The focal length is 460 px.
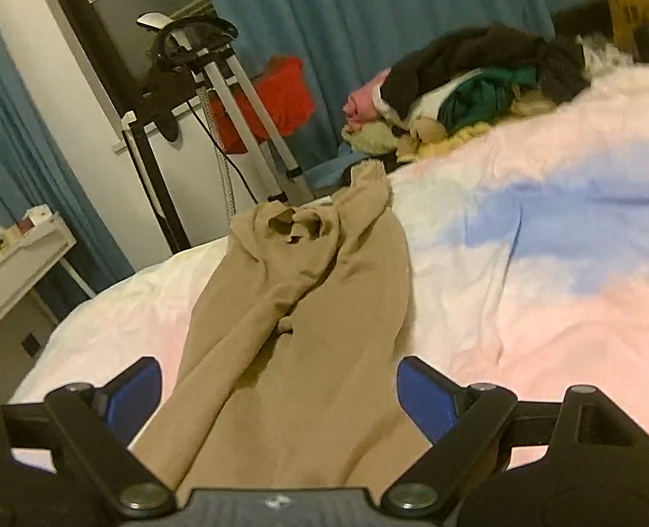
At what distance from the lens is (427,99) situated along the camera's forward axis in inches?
45.65

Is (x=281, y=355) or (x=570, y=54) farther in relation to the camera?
(x=570, y=54)

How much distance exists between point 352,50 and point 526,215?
1243 millimetres

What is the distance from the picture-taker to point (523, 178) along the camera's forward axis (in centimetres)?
48.0

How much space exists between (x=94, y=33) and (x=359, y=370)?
211.1cm

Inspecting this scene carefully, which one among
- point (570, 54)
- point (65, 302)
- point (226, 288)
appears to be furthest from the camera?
point (65, 302)

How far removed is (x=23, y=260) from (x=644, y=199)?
1883 mm

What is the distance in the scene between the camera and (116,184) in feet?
6.482

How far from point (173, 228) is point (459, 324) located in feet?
3.650

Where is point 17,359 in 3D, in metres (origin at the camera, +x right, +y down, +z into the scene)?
(-1.346, 0.435, 1.666)

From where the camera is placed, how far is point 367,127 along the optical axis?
1342 mm

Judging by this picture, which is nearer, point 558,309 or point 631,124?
point 558,309

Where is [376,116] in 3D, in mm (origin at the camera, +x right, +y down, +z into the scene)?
(160, -438, 1317)

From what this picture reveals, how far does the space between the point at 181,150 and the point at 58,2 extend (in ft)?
3.298

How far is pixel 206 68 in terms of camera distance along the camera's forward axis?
1049 millimetres

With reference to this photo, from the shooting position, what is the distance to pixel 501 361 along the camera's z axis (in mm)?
299

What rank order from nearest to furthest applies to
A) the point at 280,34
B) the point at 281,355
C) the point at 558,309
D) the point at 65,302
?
the point at 558,309
the point at 281,355
the point at 280,34
the point at 65,302

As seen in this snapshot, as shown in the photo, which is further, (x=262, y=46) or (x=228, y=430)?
(x=262, y=46)

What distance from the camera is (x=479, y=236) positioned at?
1.412ft

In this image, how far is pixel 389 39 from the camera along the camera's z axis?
143.0 cm

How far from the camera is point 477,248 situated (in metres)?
0.415

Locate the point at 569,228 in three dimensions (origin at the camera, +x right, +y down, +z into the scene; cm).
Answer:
(22.8, -3.1, 38.3)

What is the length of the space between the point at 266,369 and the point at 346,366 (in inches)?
3.17
